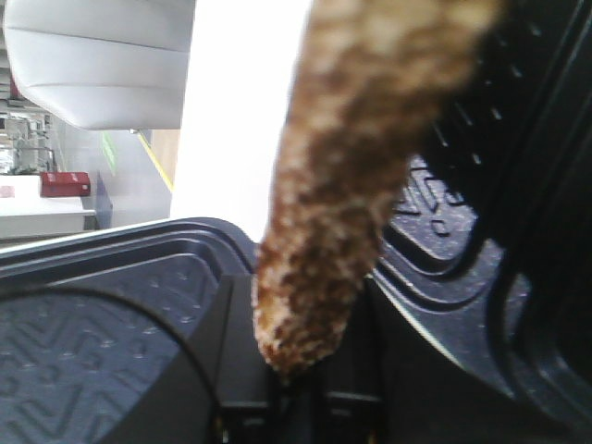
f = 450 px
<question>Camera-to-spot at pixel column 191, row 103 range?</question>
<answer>48.9 cm</answer>
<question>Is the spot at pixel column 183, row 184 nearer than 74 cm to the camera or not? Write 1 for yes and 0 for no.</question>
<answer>1</answer>
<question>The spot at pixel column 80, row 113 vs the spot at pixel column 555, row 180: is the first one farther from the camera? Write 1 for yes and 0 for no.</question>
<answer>1</answer>
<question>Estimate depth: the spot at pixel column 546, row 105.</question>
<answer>11.6 cm</answer>
